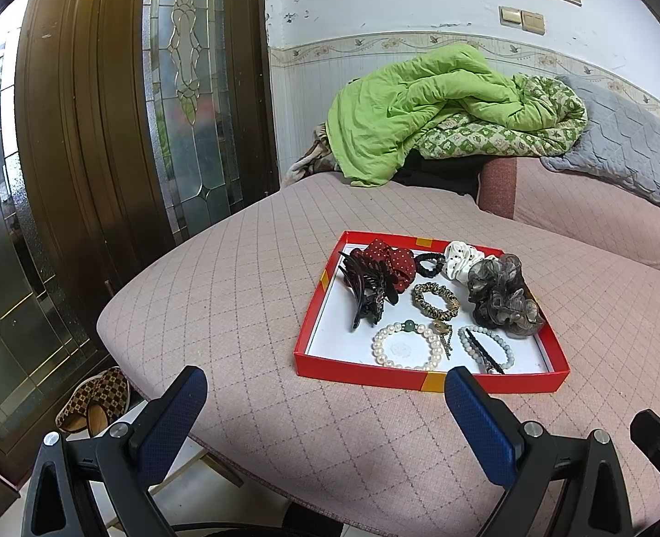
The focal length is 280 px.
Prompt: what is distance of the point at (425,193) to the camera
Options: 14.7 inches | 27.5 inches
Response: 27.5 inches

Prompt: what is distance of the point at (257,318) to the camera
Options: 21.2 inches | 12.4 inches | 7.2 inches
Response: 12.4 inches

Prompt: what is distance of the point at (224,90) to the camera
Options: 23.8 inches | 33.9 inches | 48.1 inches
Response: 33.9 inches

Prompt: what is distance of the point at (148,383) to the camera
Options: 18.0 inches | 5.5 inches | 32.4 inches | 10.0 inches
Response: 10.0 inches

